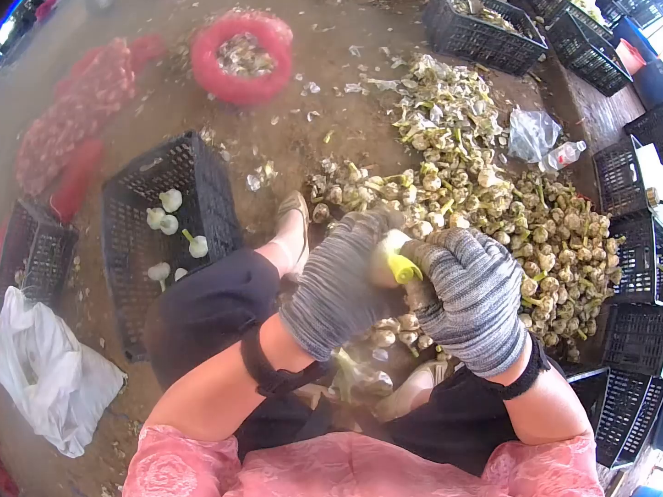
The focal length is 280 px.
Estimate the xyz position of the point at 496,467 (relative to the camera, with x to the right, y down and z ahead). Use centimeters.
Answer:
(21.6, 29.9, 24.6)

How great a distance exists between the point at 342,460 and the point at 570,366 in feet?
2.91

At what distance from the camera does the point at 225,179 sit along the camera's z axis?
2.268 feet

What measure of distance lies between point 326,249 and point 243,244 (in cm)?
49.8

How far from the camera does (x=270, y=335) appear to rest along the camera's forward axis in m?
0.22

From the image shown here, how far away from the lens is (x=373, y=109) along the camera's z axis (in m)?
0.77

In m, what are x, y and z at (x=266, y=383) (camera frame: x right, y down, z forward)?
(-0.056, 0.109, 0.208)

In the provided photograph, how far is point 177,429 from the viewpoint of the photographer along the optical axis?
7.64 inches

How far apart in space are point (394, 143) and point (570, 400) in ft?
2.37

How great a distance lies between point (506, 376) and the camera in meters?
0.18

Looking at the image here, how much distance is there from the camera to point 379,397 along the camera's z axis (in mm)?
602

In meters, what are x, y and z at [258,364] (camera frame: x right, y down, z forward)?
(-0.060, 0.091, 0.207)

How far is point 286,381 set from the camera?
0.21 m

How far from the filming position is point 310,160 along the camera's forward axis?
72.6 cm

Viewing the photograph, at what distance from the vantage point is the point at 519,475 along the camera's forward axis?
17.3 centimetres
